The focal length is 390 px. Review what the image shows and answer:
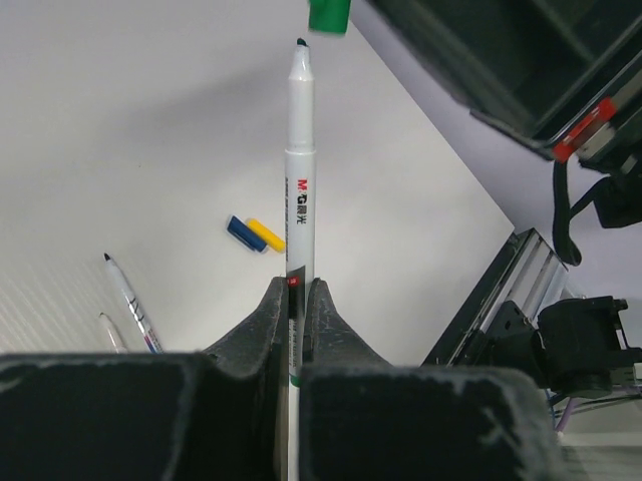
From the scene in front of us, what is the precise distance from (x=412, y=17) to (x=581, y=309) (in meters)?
0.37

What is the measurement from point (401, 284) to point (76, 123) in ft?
1.17

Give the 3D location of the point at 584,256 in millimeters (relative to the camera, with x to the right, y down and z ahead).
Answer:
(435, 21, 640)

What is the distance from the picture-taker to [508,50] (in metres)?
0.11

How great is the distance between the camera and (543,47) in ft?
0.37

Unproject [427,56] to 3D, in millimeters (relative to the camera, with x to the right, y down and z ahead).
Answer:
(33, -57, 119)

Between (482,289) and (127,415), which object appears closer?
(127,415)

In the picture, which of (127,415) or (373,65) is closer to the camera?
(127,415)

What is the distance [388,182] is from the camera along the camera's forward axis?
1.697 feet

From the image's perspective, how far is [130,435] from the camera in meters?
0.03

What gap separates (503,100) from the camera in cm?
11.8

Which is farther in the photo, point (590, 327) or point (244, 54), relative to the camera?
point (244, 54)

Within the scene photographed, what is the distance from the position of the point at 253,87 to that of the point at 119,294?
0.941 ft

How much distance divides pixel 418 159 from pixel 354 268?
239mm

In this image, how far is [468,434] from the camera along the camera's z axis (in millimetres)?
31

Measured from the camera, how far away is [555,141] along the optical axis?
0.12 m

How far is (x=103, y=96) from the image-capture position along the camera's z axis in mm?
356

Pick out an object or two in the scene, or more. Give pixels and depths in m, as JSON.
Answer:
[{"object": "upright pen", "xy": [299, 180], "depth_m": 0.122}, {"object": "green cap", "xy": [328, 15], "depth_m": 0.105}, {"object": "blue cap", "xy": [239, 230], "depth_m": 0.361}]
